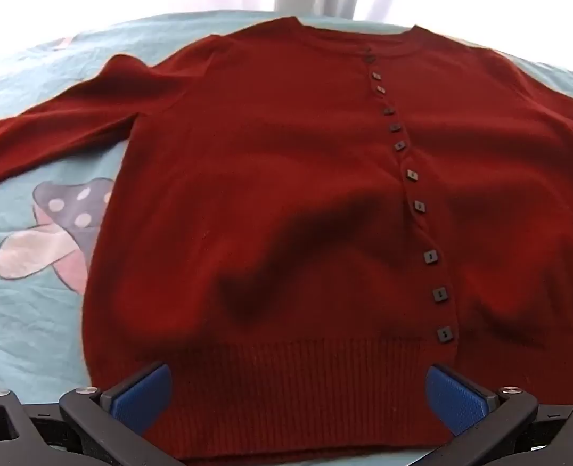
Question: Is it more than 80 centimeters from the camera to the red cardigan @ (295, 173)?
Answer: No.

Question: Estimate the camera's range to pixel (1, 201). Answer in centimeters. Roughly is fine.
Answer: 33

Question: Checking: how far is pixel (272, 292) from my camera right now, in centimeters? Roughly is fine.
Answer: 26

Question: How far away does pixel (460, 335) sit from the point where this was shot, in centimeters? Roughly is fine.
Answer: 24

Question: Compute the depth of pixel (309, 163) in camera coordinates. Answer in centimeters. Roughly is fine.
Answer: 33

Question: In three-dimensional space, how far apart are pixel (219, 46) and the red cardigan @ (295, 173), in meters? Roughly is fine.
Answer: 0.24

